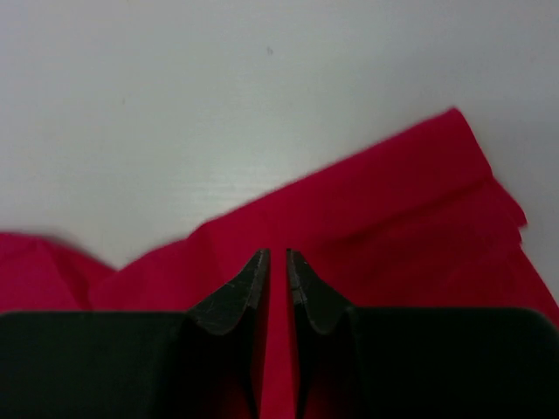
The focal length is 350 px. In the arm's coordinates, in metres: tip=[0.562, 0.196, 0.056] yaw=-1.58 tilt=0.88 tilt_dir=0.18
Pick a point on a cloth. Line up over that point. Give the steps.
Cloth: pixel (408, 223)
Where the gripper would land: (294, 246)
Error right in the picture ≈ 0.059 m
Error up in the picture ≈ 0.013 m
Picture right, in the arm's axes = (cos(yaw), sin(yaw)) = (cos(-1.58), sin(-1.58)) = (-0.009, -1.000)
Picture up, in the arm's axes = (-sin(yaw), cos(yaw)) = (1.000, -0.009)
Move = error right · picture right + error up · picture up = 0.059 · (-0.009, -1.000) + 0.013 · (1.000, -0.009) = (0.012, -0.059) m
Goal = tip + move = (0.562, 0.196) + (0.012, -0.059) = (0.574, 0.137) m
Length of the move = √(0.012² + (-0.059)²) = 0.060 m
Lined up before the move (within 0.02 m)? 0.060 ≥ 0.02, so no
